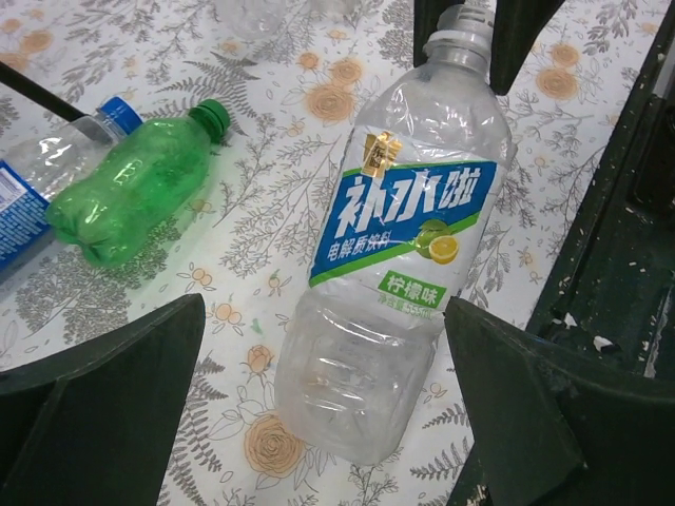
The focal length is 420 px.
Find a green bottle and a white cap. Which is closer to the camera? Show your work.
Green bottle: pixel (107, 213), depth ≈ 26.6 cm
White cap: pixel (467, 25), depth ≈ 16.4 cm
Depths: 16.4 < 26.6
Closer to the camera: white cap
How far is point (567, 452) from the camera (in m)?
0.074
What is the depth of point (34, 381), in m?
0.073
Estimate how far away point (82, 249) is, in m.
0.277
